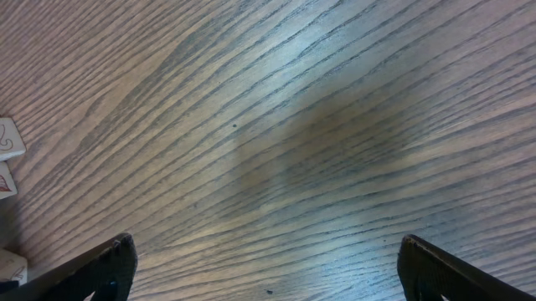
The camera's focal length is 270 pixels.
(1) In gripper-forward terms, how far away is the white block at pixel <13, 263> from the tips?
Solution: 104 mm
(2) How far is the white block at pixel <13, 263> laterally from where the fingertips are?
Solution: 226 mm left
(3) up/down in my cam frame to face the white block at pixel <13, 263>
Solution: down
